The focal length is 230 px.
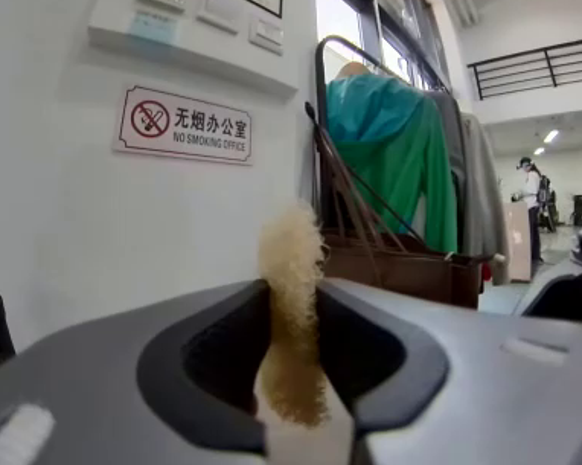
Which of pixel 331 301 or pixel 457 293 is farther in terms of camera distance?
pixel 457 293

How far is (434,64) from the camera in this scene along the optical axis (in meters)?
2.096

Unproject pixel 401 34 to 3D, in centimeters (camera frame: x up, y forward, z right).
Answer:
(170.1, 145.1, 104.4)

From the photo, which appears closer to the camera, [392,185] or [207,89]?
[207,89]

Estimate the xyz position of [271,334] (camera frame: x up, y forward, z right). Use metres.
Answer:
(-0.048, 0.107, -0.008)

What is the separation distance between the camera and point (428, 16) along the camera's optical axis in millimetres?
2623

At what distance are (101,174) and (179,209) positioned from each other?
0.137m

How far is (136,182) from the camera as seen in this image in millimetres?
314

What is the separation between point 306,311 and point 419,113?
57.8 centimetres

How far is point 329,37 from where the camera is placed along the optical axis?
46.5cm

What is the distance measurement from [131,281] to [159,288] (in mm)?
47

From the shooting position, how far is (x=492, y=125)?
2.868m

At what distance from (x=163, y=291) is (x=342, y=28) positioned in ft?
5.497

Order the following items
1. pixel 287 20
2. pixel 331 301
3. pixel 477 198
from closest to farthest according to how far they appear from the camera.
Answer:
pixel 331 301, pixel 287 20, pixel 477 198

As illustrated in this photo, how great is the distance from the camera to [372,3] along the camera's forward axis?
3.571 feet

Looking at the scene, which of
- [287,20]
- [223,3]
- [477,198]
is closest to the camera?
[223,3]

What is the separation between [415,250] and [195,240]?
0.389 metres

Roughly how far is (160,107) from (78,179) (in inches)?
6.90

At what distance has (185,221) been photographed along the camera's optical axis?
1.241 ft

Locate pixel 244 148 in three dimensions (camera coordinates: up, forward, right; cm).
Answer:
(16.4, 42.8, -9.3)

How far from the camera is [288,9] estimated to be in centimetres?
38.6

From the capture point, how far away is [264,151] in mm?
457

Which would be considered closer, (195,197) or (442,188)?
(195,197)
